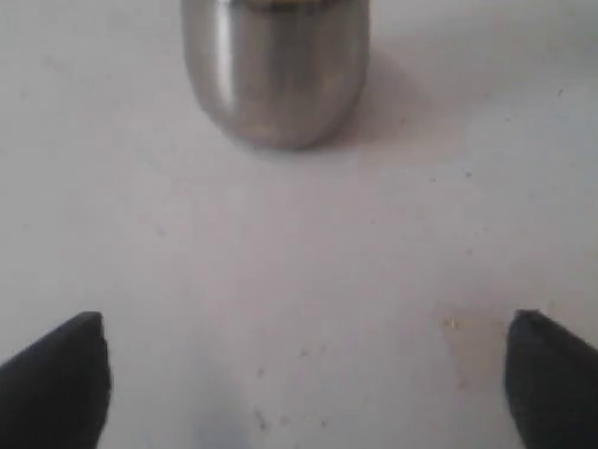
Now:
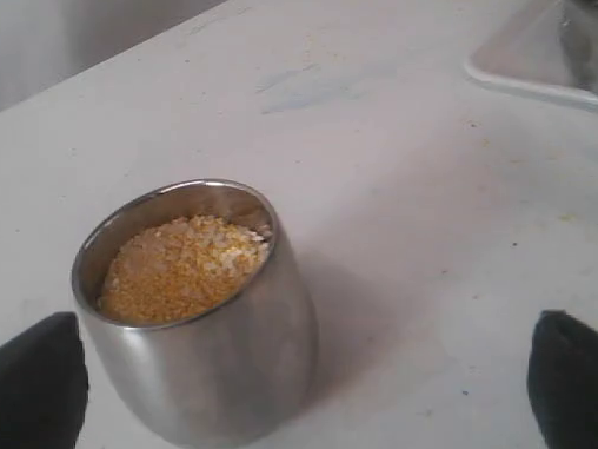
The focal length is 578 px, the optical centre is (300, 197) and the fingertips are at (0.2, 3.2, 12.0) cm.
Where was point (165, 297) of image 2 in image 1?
out of view
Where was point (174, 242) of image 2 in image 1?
out of view
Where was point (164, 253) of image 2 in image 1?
out of view
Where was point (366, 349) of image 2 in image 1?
[397, 126]
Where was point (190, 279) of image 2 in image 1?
out of view
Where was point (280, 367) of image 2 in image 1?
[328, 86]
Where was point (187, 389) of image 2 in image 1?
[248, 72]
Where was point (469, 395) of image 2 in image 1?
[470, 178]
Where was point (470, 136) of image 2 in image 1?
[558, 3]
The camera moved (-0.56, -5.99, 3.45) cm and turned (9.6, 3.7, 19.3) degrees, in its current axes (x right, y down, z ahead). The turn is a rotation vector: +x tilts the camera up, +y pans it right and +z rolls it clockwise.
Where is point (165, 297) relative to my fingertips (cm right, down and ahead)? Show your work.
Match in image 1: out of view, so can't triangulate
Depth by eye ≈ 20.1 cm
Right of the camera = (x − centre x) × depth ÷ focal length = (165 − 300) × 20.1 ÷ 578 = -4.7 cm
Down from the camera = (y − centre y) × depth ÷ focal length = (297 − 197) × 20.1 ÷ 578 = 3.5 cm
From the fingertips = (right, down, depth) − fingertips = (-4.7, 3.5, 20.1) − (0.2, 3.2, 12.0) = (-4.9, 0.3, 8.1) cm
Would the fingertips close on that exact spot? no
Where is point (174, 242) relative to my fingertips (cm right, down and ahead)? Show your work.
Match in image 1: out of view, so can't triangulate
Depth by eye ≈ 22.0 cm
Right of the camera = (x − centre x) × depth ÷ focal length = (174 − 300) × 22.0 ÷ 578 = -4.8 cm
Down from the camera = (y − centre y) × depth ÷ focal length = (242 − 197) × 22.0 ÷ 578 = 1.7 cm
From the fingertips = (right, down, depth) − fingertips = (-4.8, 1.7, 22.0) − (0.2, 3.2, 12.0) = (-5.0, -1.5, 10.0) cm
Would the fingertips close on that exact spot? no
